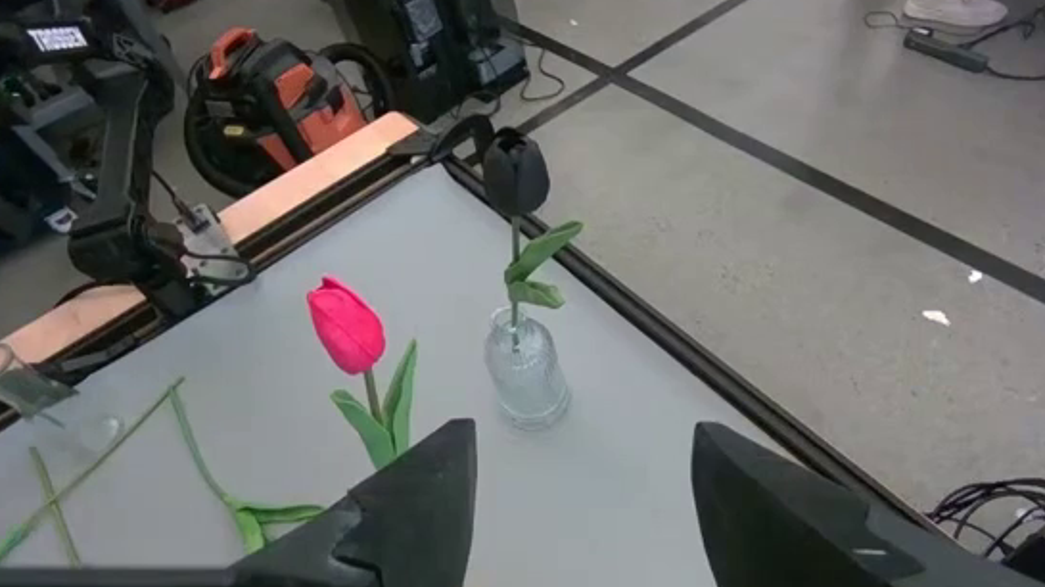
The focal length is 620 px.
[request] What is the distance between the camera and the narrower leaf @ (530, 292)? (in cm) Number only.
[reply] 40.1
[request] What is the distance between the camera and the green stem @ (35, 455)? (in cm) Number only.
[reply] 65.8
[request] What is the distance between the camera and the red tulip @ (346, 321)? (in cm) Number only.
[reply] 27.9
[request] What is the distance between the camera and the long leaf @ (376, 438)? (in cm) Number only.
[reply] 30.5
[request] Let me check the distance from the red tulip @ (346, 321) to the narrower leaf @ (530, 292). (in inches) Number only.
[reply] 5.9
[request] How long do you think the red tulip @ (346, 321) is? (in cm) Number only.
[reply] 4.6
